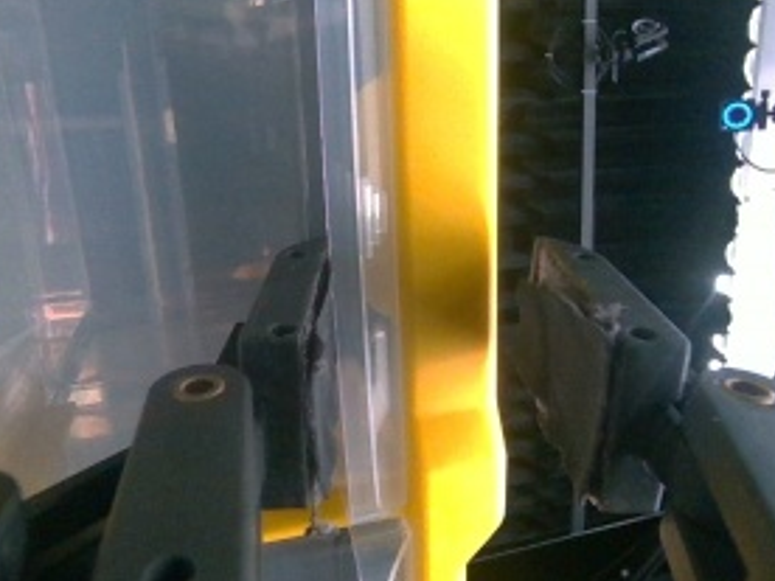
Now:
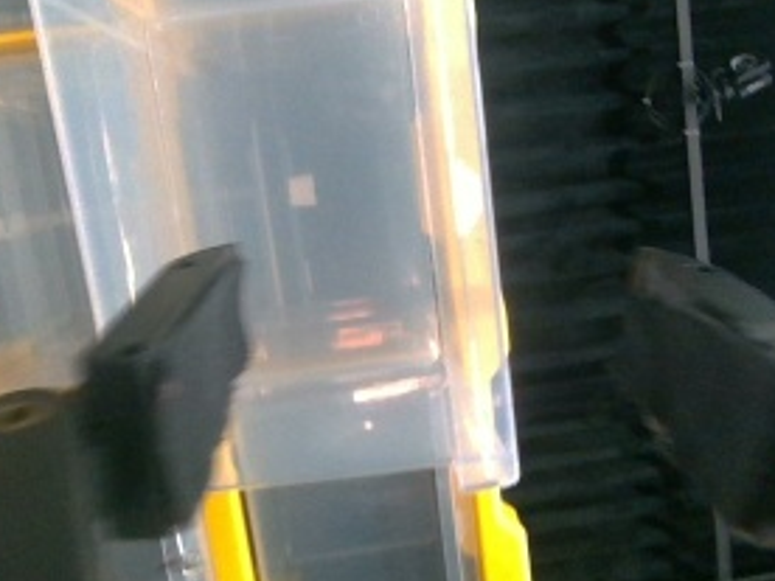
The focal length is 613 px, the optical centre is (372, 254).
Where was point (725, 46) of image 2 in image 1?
[627, 7]
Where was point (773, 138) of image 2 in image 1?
[660, 104]
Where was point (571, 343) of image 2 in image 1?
hidden
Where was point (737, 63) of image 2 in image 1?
[637, 26]
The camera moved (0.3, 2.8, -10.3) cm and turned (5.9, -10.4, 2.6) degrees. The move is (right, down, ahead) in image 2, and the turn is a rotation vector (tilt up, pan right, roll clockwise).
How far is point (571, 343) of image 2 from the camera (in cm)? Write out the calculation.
In image 1: hidden, so can't triangulate
Depth by eye: about 230.3 cm
